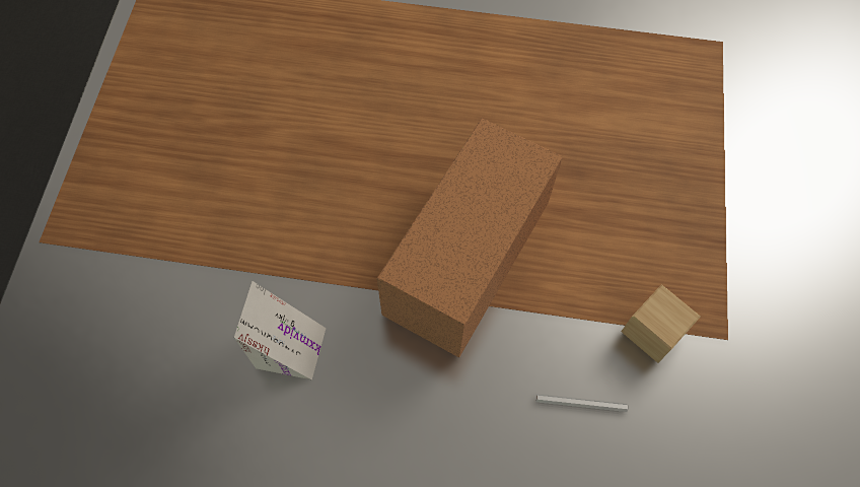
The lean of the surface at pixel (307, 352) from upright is 30°.
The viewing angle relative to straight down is 25°.
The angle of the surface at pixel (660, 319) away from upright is 90°.
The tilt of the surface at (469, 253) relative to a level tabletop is 0°.
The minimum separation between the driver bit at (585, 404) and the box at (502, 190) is 6.2 centimetres.
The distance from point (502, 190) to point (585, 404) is 16.4 centimetres.
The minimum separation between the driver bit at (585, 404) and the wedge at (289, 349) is 16.2 centimetres.
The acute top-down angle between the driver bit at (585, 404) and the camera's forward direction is 85°.
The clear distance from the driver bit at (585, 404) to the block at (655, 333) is 4.0 centimetres.
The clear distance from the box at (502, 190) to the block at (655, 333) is 9.5 centimetres.
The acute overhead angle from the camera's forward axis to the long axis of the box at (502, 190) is 29°.
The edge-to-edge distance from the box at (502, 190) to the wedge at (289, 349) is 4.3 centimetres.
